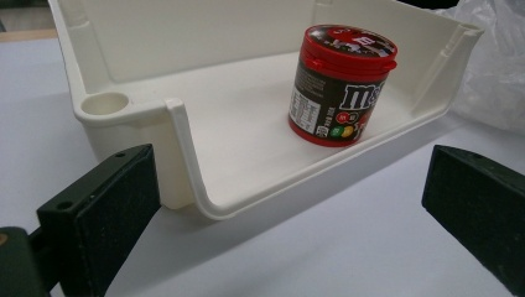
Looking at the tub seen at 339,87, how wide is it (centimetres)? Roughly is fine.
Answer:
6 cm
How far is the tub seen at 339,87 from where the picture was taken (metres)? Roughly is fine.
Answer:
0.18 m
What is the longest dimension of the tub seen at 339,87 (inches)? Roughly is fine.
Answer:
4 in
